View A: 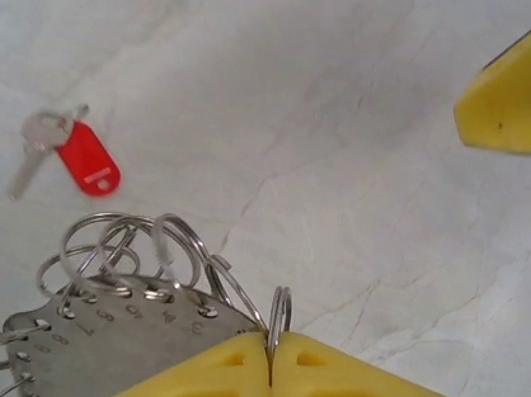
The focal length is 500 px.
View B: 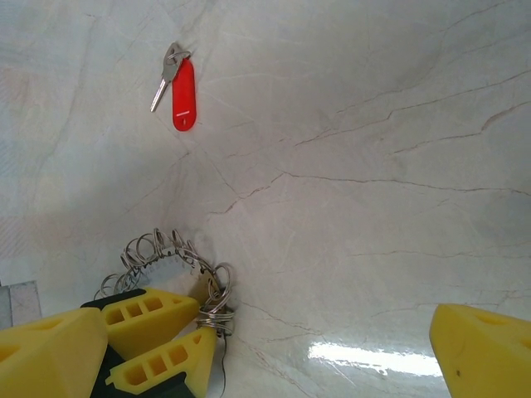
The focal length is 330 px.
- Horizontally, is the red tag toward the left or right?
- Left.
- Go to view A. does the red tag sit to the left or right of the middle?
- Left.
